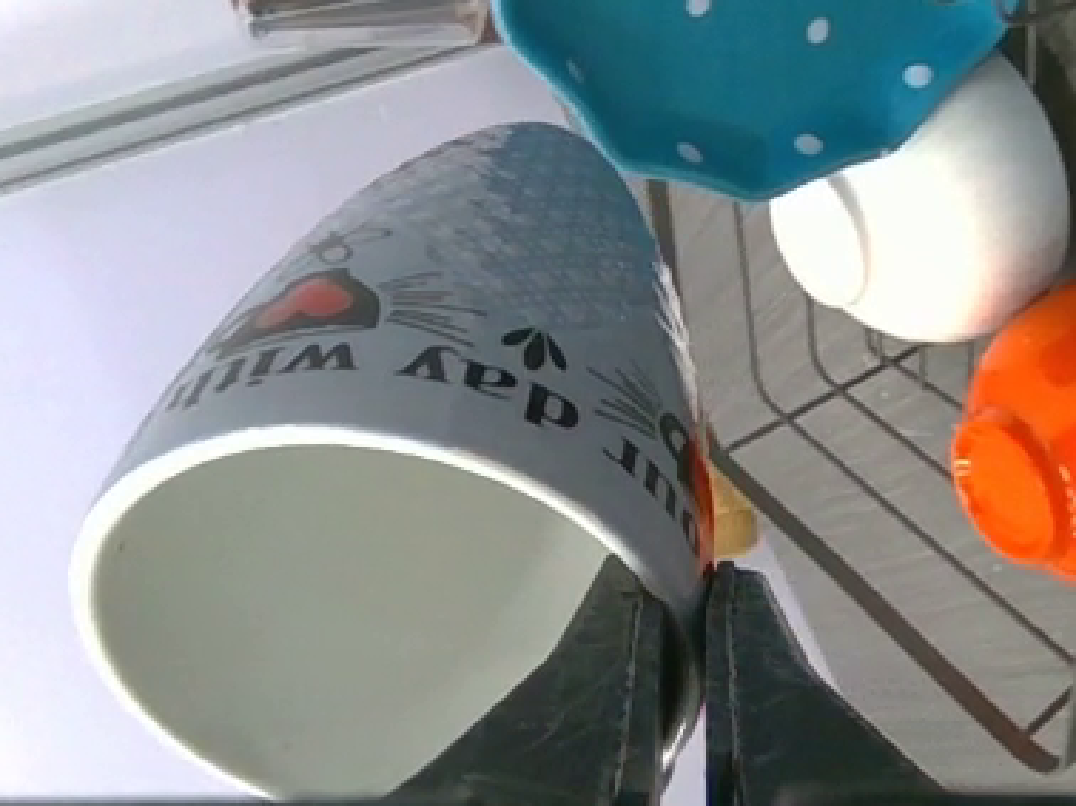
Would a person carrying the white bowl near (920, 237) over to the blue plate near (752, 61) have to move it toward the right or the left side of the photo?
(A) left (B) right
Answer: (A) left
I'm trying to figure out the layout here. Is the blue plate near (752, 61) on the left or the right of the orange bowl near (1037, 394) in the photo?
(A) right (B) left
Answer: (B) left
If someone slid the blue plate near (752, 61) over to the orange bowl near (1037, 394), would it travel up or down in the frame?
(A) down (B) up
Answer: (A) down
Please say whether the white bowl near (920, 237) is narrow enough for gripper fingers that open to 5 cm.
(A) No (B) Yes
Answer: (A) No
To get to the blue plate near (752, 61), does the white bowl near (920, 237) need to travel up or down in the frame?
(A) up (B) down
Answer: (A) up
